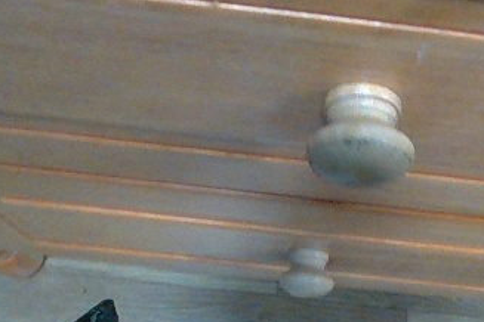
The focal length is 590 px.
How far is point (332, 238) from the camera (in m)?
0.252
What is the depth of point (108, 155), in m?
0.182
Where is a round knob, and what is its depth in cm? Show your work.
Pixel: (358, 151)
Edge pixels: (361, 83), (361, 185)
Span in pixels = 185 − 83 = 102 px
True span ≈ 2.3 cm
Depth = focal length × true span ÷ span in pixels = 590 × 2.3 ÷ 102 = 13.3 cm
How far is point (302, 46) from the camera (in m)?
0.122
